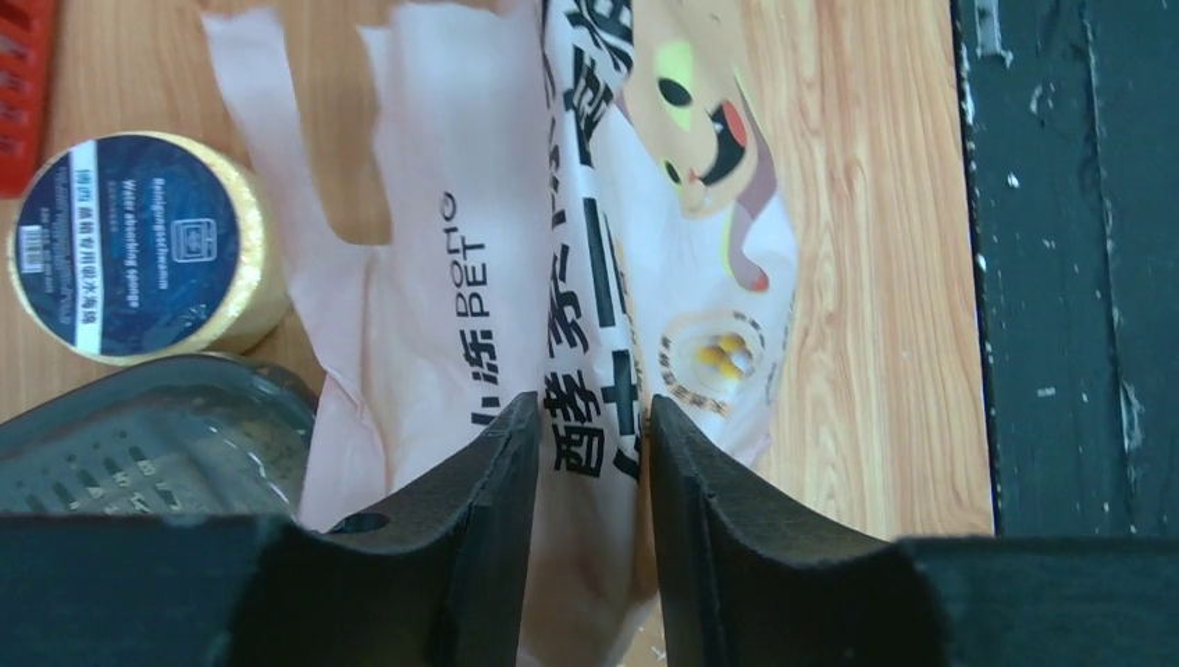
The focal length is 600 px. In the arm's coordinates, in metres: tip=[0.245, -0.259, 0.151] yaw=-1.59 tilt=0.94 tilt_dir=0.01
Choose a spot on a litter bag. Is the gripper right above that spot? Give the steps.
Litter bag: at (583, 274)
Spot straight below the gripper: (594, 409)
Offset right in the picture ≈ -0.002 m
Offset up in the picture ≈ 0.031 m
Picture right, in the arm's axes = (cos(yaw), sin(yaw)) = (cos(-1.59), sin(-1.59)) = (-0.019, -1.000)
Picture up, in the arm's axes = (-sin(yaw), cos(yaw)) = (1.000, -0.019)
Move = offset right × picture right + offset up × picture up = -0.002 × (-0.019, -1.000) + 0.031 × (1.000, -0.019) = (0.031, 0.001) m
Target = tip + move = (0.245, -0.259) + (0.031, 0.001) = (0.276, -0.258) m
Distance to move = √(0.031² + 0.001²) = 0.031 m
Lined up (within 0.02 m)? 0.031 ≥ 0.02, so no
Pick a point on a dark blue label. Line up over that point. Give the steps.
Dark blue label: at (124, 239)
Spot straight below the gripper: (594, 409)
Offset right in the picture ≈ -0.203 m
Offset up in the picture ≈ 0.062 m
Picture right, in the arm's axes = (cos(yaw), sin(yaw)) = (cos(-1.59), sin(-1.59)) = (-0.019, -1.000)
Picture up, in the arm's axes = (-sin(yaw), cos(yaw)) = (1.000, -0.019)
Move = offset right × picture right + offset up × picture up = -0.203 × (-0.019, -1.000) + 0.062 × (1.000, -0.019) = (0.066, 0.202) m
Target = tip + move = (0.245, -0.259) + (0.066, 0.202) = (0.311, -0.057) m
Distance to move = √(0.066² + 0.202²) = 0.213 m
Lined up to begin with (within 0.02 m)? 0.213 ≥ 0.02, so no
